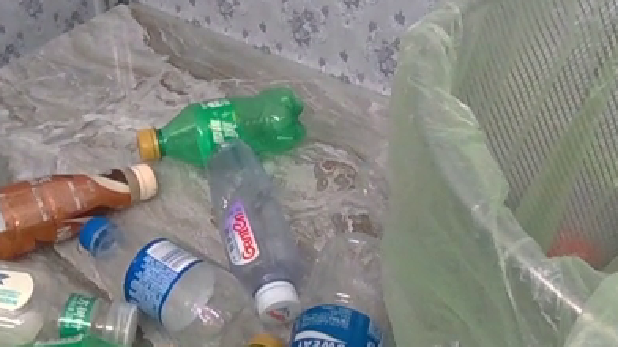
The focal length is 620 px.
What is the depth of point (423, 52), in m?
0.213
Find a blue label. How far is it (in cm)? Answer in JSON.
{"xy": [161, 261], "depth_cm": 44.7}
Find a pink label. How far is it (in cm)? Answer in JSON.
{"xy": [241, 245], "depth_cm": 47.0}
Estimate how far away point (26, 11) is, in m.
0.806
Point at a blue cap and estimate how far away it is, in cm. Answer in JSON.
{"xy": [90, 234], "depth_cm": 49.4}
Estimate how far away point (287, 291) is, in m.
0.449
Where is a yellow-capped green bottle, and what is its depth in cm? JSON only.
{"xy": [262, 119], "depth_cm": 58.2}
